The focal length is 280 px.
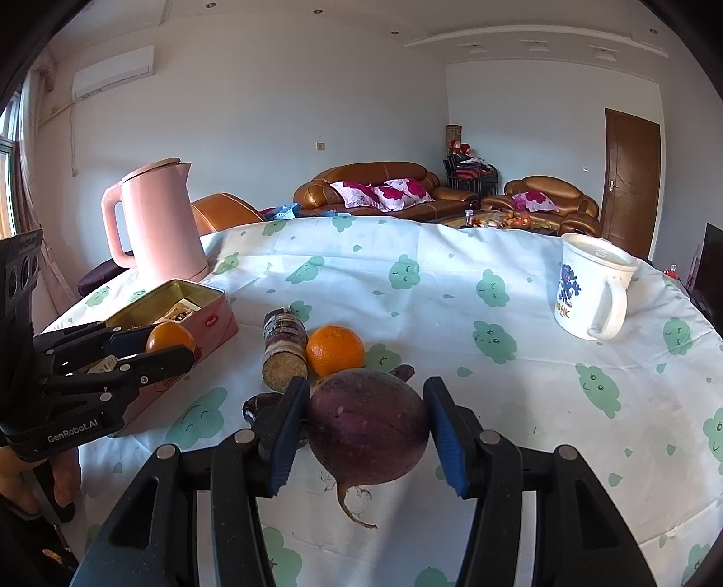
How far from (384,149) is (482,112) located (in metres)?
1.858

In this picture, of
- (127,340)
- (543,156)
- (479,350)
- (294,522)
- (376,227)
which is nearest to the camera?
(294,522)

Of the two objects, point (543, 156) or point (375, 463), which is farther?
point (543, 156)

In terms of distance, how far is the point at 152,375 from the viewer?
12.1 cm

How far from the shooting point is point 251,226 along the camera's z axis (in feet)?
1.606

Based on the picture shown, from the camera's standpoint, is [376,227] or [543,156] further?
[543,156]

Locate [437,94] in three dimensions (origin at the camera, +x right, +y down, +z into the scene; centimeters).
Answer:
(114.6, -343.5, 330.0)

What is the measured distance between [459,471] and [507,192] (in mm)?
4014

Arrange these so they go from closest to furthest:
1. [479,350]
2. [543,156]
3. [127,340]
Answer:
[127,340], [479,350], [543,156]

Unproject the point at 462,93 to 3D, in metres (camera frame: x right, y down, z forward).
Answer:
(1.564, -3.502, 3.242)

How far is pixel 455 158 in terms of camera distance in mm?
3491

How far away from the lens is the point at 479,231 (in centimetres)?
37.6

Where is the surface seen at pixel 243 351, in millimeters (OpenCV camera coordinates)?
(-121, 40, 257)

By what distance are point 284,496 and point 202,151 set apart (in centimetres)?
267.8

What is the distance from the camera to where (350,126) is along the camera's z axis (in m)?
2.705

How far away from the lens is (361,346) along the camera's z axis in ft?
0.715

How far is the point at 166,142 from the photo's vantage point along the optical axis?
62.31 inches

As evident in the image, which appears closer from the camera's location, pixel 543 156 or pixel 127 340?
pixel 127 340

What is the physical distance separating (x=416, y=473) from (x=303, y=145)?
3.025m

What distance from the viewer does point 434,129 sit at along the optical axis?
353.9cm

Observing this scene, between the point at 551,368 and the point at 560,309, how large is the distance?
9.1cm

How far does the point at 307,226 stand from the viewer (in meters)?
0.449

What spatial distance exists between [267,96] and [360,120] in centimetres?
119.3

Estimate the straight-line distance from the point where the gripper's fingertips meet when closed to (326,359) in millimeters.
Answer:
82

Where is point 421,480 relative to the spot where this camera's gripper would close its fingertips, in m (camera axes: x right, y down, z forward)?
(0.032, 0.064, 0.011)

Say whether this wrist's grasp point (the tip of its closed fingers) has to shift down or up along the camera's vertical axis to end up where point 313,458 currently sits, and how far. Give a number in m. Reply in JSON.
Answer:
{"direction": "down", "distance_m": 0.058}

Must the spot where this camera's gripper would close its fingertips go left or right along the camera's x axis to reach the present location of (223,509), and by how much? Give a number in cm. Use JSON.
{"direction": "left", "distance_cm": 3.3}
